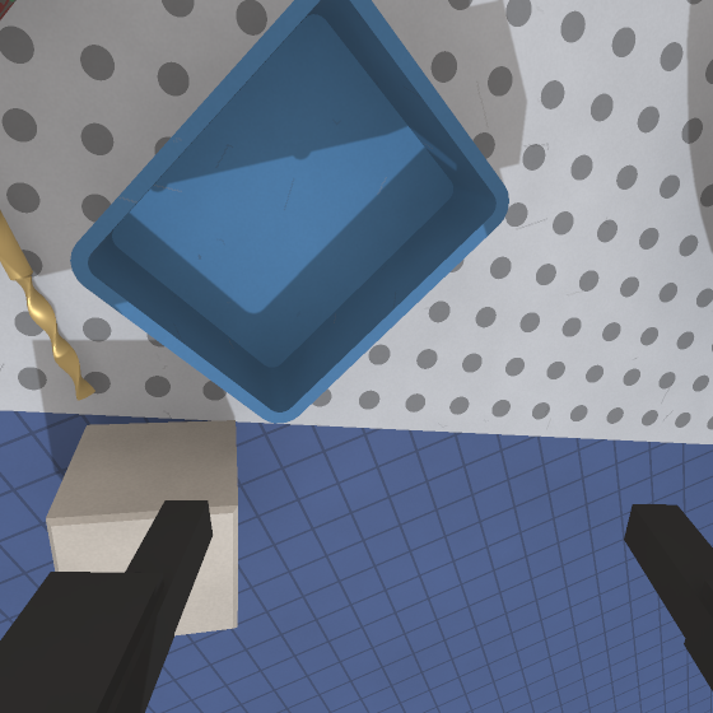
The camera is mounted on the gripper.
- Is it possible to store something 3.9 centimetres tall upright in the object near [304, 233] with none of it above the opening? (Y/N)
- N
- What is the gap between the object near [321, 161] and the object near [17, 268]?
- roughly 1.8 centimetres
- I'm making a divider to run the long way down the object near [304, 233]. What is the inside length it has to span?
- roughly 7.4 centimetres
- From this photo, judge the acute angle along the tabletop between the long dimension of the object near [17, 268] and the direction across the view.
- roughly 77 deg
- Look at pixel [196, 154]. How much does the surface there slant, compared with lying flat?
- roughly 0 deg
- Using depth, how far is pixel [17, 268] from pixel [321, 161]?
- roughly 7.9 centimetres
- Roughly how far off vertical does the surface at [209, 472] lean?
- roughly 0 deg
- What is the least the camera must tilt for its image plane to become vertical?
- roughly 62 deg
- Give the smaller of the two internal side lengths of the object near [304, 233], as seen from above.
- roughly 5.7 centimetres
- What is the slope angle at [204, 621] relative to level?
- roughly 0 deg
